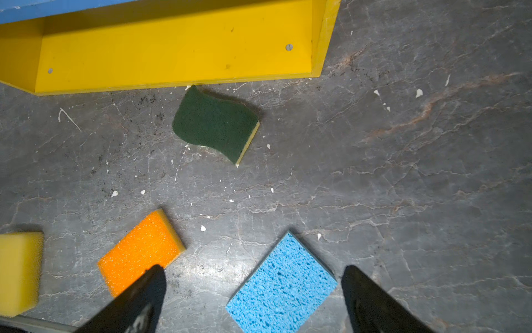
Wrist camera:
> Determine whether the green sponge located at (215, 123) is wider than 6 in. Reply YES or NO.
NO
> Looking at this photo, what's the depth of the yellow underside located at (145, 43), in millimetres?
roughly 304 mm
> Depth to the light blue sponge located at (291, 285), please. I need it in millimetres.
roughly 221 mm
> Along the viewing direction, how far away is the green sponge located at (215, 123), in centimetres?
roughly 25.2 cm
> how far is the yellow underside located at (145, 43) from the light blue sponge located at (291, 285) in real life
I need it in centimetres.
roughly 39.8 cm
